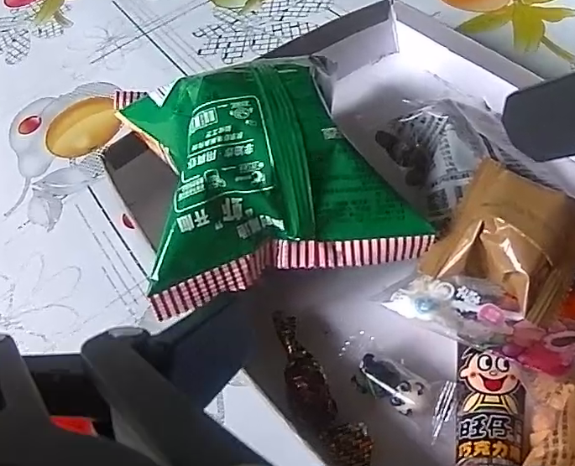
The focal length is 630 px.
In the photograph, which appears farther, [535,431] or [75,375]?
[535,431]

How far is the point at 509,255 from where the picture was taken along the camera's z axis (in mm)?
219

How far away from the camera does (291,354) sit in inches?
9.47

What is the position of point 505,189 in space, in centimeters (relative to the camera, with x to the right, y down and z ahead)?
(8.4, -1.6, 23.0)

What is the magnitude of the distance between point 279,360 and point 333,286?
0.139 ft

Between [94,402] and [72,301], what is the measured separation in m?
0.210

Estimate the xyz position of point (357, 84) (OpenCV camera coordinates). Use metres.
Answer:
(0.039, -0.085, 0.350)

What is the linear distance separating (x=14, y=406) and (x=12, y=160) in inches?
12.71

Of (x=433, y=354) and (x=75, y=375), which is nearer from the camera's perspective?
(x=75, y=375)

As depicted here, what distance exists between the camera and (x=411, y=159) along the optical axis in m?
0.281

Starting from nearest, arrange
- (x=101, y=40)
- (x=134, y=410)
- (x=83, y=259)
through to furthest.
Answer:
(x=134, y=410) → (x=83, y=259) → (x=101, y=40)

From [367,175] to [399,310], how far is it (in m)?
0.055

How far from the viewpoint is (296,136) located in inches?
9.02

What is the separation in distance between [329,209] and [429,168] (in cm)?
5.9

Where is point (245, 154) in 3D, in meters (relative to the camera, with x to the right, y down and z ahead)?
(-0.016, -0.028, 0.229)

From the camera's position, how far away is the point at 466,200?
24.6cm

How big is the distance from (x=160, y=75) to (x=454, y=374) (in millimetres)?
266

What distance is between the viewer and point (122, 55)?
413 mm

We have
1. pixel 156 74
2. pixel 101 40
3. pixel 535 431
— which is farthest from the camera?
pixel 101 40

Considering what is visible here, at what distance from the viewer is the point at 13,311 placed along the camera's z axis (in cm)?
29.6

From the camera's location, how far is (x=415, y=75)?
0.349m

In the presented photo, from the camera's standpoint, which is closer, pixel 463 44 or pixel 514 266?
pixel 514 266

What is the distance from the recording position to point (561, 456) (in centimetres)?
16.7
